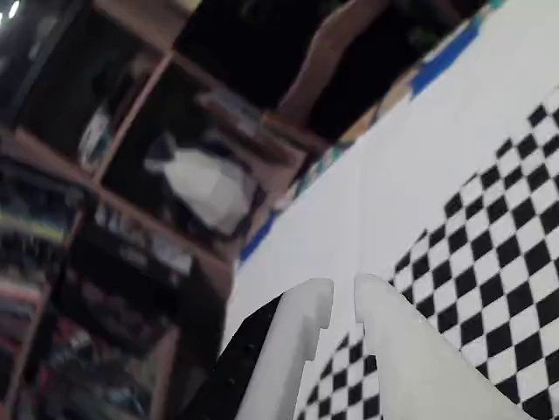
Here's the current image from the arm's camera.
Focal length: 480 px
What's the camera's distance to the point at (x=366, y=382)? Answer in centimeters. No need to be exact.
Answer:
37 centimeters.
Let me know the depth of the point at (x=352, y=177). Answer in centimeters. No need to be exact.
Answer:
59 centimeters.
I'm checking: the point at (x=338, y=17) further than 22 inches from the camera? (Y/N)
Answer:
Y.
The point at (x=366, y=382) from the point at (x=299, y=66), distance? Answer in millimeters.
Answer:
747 millimeters.
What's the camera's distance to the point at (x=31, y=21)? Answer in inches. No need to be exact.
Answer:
50 inches.
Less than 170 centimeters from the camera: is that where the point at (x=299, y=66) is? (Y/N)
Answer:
Y.
